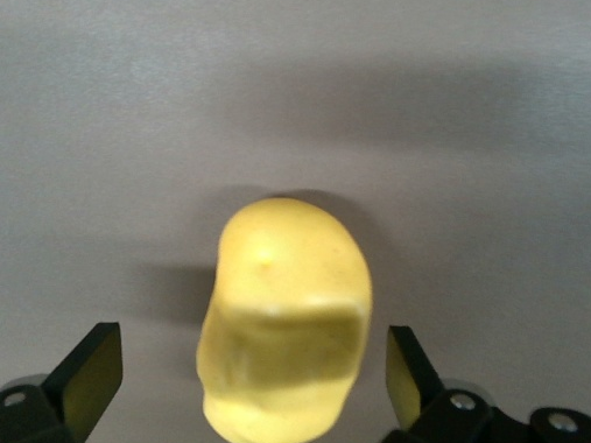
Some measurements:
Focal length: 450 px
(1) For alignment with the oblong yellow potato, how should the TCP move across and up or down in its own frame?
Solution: 1.1 cm right, then 1.8 cm up.
